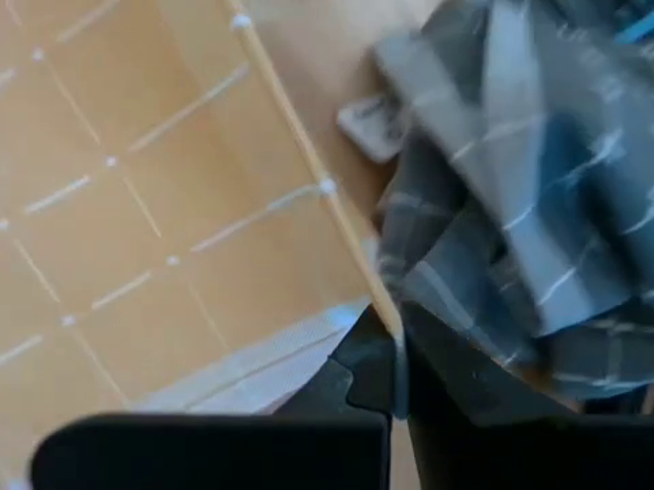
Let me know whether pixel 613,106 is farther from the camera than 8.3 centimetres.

Yes

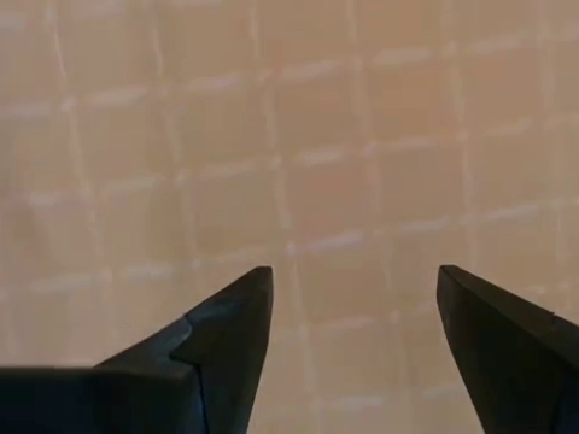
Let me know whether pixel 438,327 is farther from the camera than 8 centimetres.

Yes

